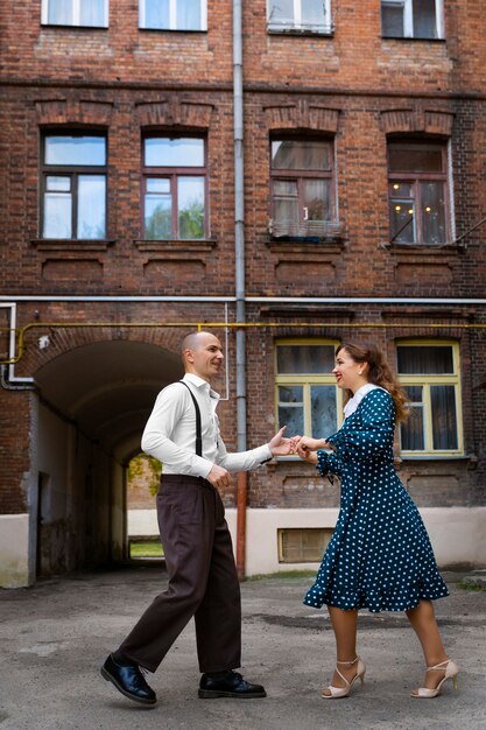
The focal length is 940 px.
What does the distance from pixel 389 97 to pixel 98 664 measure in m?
12.1

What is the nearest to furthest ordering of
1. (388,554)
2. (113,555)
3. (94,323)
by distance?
(388,554)
(94,323)
(113,555)

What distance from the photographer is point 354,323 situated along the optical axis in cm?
1545

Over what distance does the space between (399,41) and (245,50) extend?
8.85 feet

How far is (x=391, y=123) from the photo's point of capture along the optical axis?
15945 millimetres

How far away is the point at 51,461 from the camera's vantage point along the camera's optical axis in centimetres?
1666

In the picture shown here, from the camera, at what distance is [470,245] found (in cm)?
1585

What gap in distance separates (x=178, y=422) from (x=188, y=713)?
1572 millimetres

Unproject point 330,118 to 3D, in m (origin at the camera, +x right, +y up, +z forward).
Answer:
(1.47, 4.15, 15.83)

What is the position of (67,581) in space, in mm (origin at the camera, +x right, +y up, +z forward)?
(-2767, -3400, 14789)

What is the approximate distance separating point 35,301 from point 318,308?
4.54m

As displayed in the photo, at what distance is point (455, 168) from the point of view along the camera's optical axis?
16016 millimetres

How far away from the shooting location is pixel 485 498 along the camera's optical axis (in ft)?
50.1

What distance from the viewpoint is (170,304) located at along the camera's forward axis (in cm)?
1512

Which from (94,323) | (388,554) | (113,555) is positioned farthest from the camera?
(113,555)

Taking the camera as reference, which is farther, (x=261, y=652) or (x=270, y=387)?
(x=270, y=387)

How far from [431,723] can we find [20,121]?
12.8 metres

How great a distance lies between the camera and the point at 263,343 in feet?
49.8

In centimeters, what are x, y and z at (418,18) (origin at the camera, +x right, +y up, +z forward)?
(311, 613, 1664)

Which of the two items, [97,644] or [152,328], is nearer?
[97,644]

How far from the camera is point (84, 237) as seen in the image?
1548cm

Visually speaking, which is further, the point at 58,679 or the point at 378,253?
the point at 378,253

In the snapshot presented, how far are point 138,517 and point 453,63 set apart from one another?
110 feet
